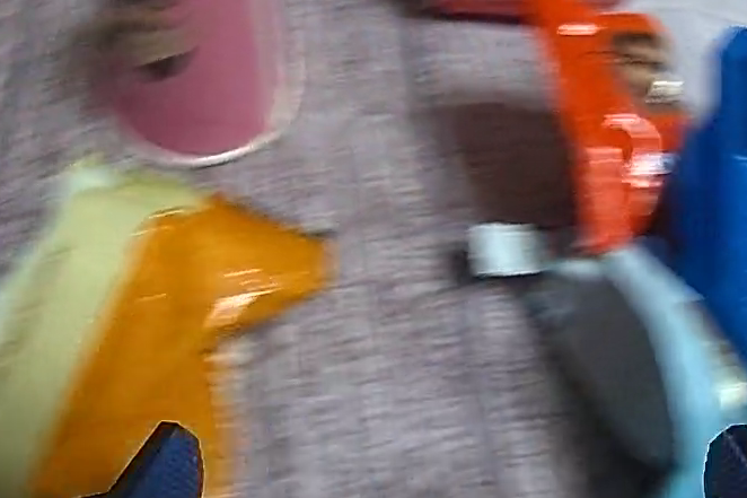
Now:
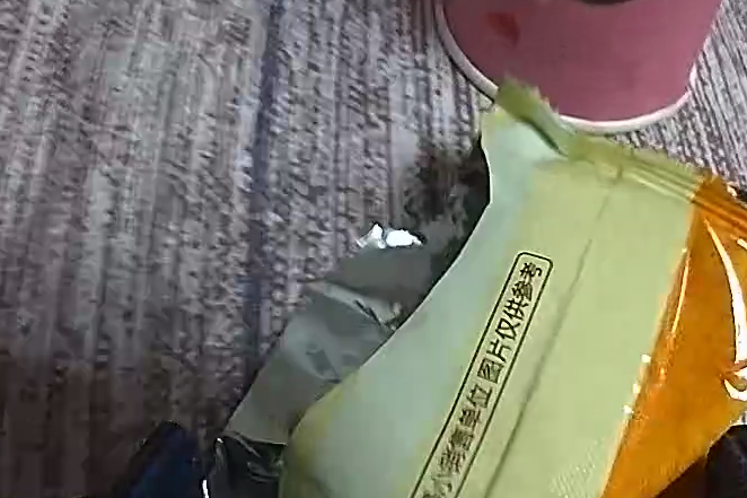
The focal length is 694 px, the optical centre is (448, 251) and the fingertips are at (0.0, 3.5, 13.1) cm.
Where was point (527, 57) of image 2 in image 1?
[138, 119]
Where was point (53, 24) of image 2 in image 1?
out of view
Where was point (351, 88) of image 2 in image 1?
[50, 148]
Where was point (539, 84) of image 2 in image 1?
[156, 136]
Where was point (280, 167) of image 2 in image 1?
[4, 201]
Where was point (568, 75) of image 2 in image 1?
[165, 129]
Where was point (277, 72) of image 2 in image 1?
[10, 141]
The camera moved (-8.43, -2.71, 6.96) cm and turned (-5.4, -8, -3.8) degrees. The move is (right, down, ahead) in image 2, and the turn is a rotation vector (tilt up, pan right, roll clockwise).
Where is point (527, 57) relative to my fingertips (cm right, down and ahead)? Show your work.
Same point in image 1: (138, 119)
Lens distortion: too large to triangulate
Depth ~ 14.8 cm
Right of the camera ~ 1.7 cm
Down from the camera ~ -4.3 cm
Offset = (right, down, depth) - fingertips = (1.7, -4.3, 14.8) - (0.0, 3.5, 13.1) = (1.7, -7.8, 1.7) cm
If I closed now, would that point be between the fingertips? no
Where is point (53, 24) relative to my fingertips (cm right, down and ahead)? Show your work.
Same point in image 1: out of view, so can't triangulate
Depth ~ 15.4 cm
Right of the camera ~ -10.4 cm
Down from the camera ~ -6.0 cm
Offset = (right, down, depth) - fingertips = (-10.4, -6.0, 15.4) - (0.0, 3.5, 13.1) = (-10.4, -9.5, 2.3) cm
If I closed now, would that point be between the fingertips? no
